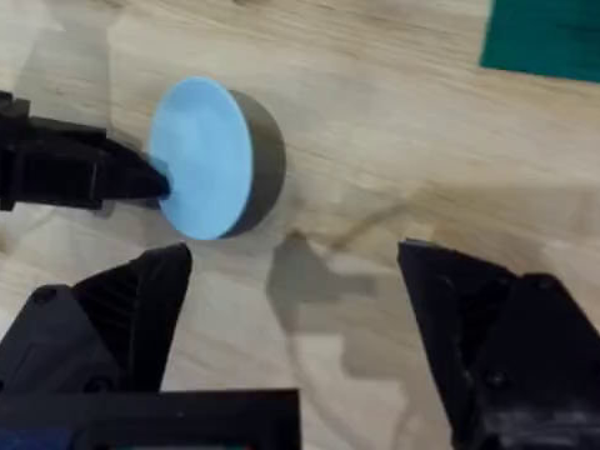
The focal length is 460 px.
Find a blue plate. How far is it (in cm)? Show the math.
Pixel: (201, 145)
Edges: (184, 80), (220, 236)
Size in pixels = sqrt((220 - 184)^2 + (236 - 80)^2) = 160 px
Actual size: about 11.5 cm
Depth = focal length * actual size / size in pixels = 460 * 11.5 / 160 = 33.1 cm
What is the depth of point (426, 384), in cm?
30.9
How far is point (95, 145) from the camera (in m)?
0.35
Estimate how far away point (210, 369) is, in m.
0.34
